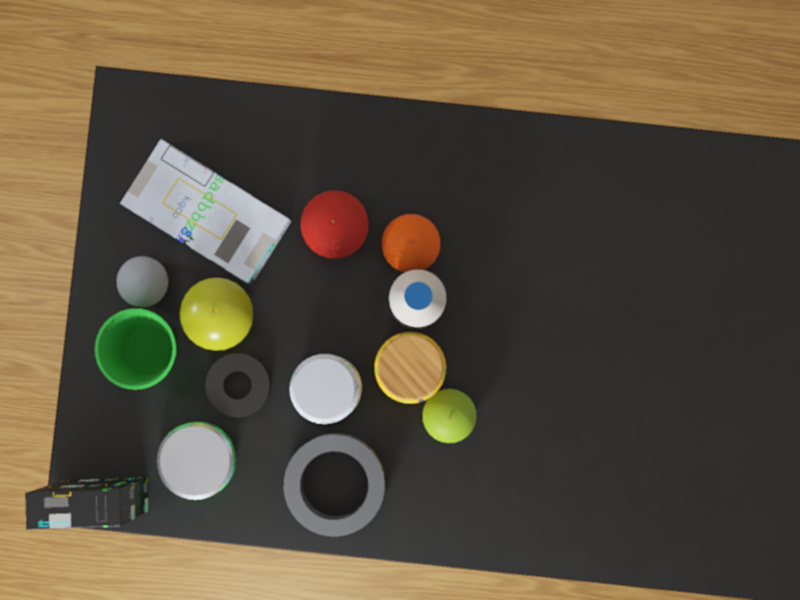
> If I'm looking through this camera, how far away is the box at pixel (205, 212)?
1.82m
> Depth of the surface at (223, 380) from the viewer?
1.82m
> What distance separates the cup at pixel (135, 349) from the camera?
1.84m
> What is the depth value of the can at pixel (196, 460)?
1.80m
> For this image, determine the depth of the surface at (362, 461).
1.79m
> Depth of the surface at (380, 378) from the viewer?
1.75m
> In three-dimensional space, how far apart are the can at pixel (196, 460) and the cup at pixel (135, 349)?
0.15m
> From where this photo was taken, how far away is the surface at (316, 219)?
1.79m
